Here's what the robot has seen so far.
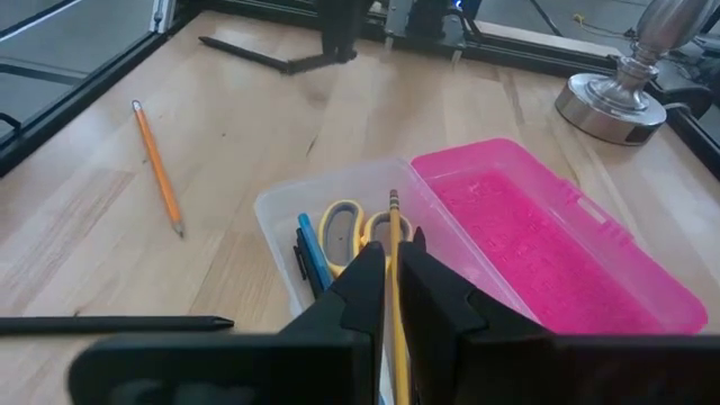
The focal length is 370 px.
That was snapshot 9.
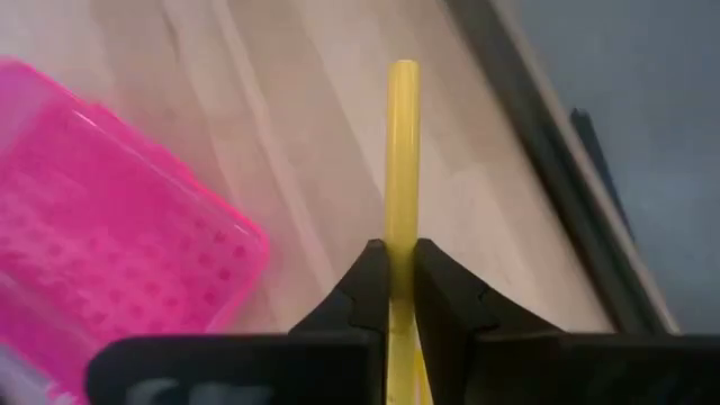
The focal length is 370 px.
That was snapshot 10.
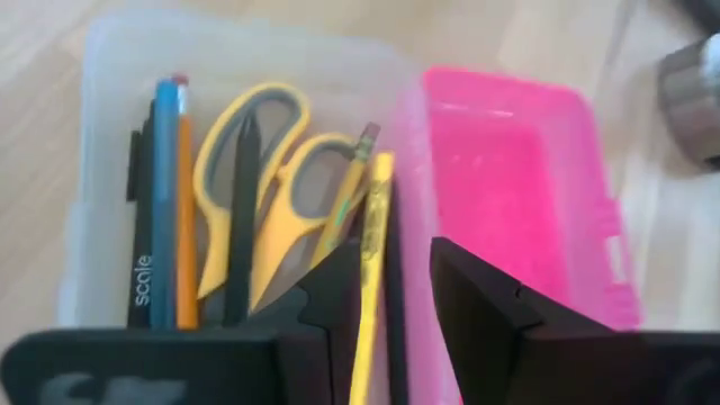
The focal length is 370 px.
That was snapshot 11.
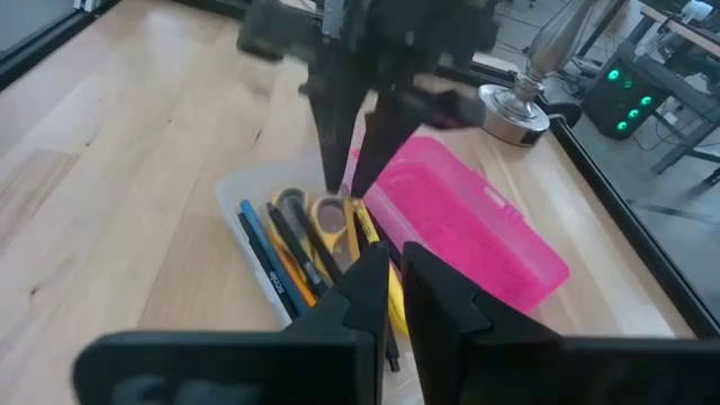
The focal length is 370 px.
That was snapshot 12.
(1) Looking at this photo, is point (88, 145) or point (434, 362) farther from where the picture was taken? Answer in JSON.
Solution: {"value": "point (88, 145)"}
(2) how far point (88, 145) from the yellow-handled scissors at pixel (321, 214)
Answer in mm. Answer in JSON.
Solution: {"value_mm": 214}
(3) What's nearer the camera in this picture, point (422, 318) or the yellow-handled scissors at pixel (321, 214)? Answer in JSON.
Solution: {"value": "point (422, 318)"}
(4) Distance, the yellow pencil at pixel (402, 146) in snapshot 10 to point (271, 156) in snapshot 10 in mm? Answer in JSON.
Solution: {"value_mm": 157}
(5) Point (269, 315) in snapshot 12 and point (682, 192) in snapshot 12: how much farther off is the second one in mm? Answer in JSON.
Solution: {"value_mm": 2669}
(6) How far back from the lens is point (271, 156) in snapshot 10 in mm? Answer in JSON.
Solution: {"value_mm": 243}
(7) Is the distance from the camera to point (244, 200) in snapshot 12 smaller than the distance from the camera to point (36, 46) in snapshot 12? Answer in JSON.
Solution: {"value": true}
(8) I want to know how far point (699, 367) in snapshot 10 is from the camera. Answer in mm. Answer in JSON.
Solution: {"value_mm": 34}
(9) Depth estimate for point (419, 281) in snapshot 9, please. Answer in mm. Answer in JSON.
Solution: {"value_mm": 83}
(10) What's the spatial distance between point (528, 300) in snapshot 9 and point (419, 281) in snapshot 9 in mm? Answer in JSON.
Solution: {"value_mm": 234}
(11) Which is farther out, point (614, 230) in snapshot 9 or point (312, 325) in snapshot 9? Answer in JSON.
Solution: {"value": "point (614, 230) in snapshot 9"}
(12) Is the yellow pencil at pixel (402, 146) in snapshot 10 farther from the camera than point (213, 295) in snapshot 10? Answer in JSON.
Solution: {"value": false}
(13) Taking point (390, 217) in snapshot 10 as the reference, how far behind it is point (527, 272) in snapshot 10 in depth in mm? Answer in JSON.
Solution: {"value_mm": 127}
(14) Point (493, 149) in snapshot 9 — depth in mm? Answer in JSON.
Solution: {"value_mm": 373}
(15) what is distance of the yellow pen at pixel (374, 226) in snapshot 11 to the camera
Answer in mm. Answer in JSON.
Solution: {"value_mm": 166}
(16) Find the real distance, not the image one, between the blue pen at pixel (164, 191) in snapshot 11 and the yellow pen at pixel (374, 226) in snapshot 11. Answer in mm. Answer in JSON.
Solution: {"value_mm": 87}
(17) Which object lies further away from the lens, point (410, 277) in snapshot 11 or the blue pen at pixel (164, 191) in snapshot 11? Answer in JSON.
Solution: {"value": "point (410, 277) in snapshot 11"}
